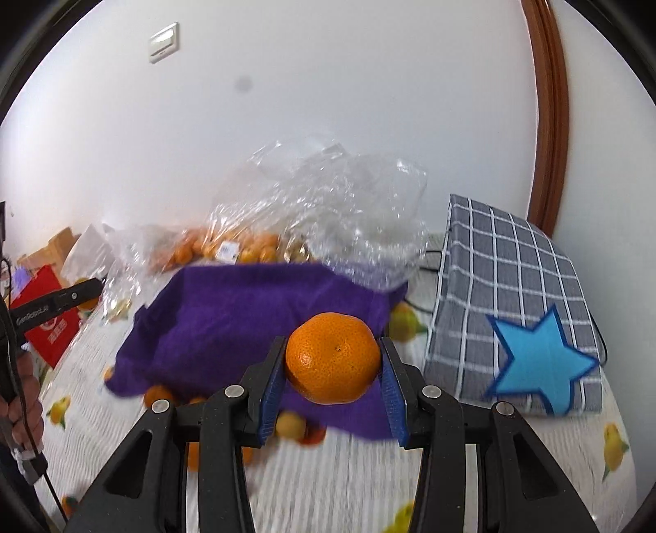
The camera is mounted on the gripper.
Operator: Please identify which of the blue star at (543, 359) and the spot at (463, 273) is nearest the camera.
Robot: The blue star at (543, 359)
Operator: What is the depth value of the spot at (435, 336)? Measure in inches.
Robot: 10.1 inches
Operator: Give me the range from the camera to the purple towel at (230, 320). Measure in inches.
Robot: 12.7 inches
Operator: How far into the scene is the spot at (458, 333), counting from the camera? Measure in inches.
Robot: 10.0 inches
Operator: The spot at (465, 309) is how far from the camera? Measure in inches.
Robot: 10.8 inches
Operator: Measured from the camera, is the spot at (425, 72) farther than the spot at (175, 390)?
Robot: Yes
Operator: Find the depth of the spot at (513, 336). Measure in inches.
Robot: 9.2 inches
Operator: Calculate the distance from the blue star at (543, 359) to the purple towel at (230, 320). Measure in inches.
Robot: 15.7 inches
